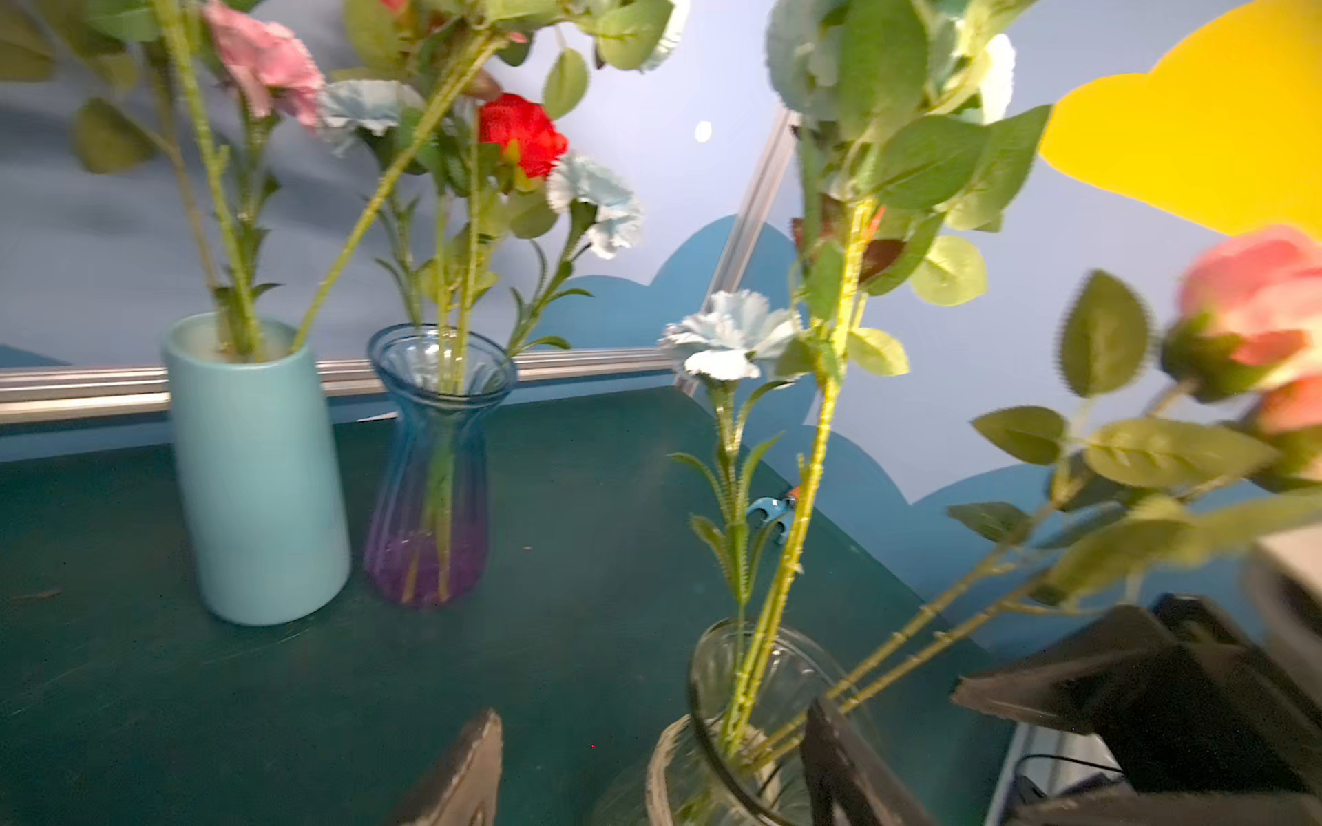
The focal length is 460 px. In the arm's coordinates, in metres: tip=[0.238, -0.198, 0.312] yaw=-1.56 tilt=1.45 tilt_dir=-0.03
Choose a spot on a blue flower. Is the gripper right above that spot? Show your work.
Blue flower: at (580, 179)
Where the gripper would land: below the picture
Error right in the picture ~ -0.063 m
Error up in the picture ~ 0.283 m
Picture right, in the arm's axes = (cos(yaw), sin(yaw)) = (cos(-1.56), sin(-1.56)) = (0.011, -1.000)
Picture up, in the arm's axes = (-sin(yaw), cos(yaw)) = (1.000, 0.011)
Move = error right * picture right + error up * picture up = -0.063 * (0.011, -1.000) + 0.283 * (1.000, 0.011) = (0.282, 0.066) m
Target = tip + move = (0.238, -0.198) + (0.282, 0.066) = (0.520, -0.132) m
Distance to move = sqrt(0.282**2 + 0.066**2) = 0.290 m
Lined up (within 0.02 m)? 0.290 >= 0.02, so no
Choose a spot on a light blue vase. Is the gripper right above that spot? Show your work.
Light blue vase: at (255, 445)
Where the gripper would land: below the picture
Error right in the picture ~ -0.205 m
Error up in the picture ~ 0.177 m
Picture right, in the arm's axes = (cos(yaw), sin(yaw)) = (cos(-1.56), sin(-1.56)) = (0.011, -1.000)
Picture up, in the arm's axes = (-sin(yaw), cos(yaw)) = (1.000, 0.011)
Move = error right * picture right + error up * picture up = -0.205 * (0.011, -1.000) + 0.177 * (1.000, 0.011) = (0.175, 0.207) m
Target = tip + move = (0.238, -0.198) + (0.175, 0.207) = (0.413, 0.009) m
Distance to move = sqrt(0.175**2 + 0.207**2) = 0.271 m
Lined up (within 0.02 m)? 0.271 >= 0.02, so no
